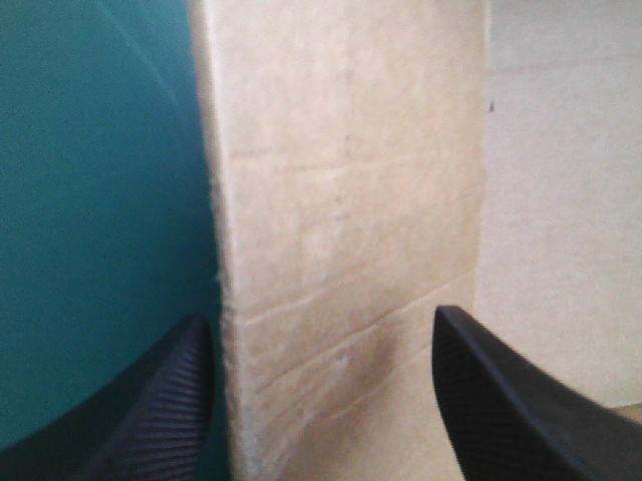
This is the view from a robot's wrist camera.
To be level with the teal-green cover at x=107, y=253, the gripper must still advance 0.082 m.
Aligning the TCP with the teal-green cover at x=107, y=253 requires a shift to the left.
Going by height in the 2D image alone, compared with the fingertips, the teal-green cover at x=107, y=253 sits higher.
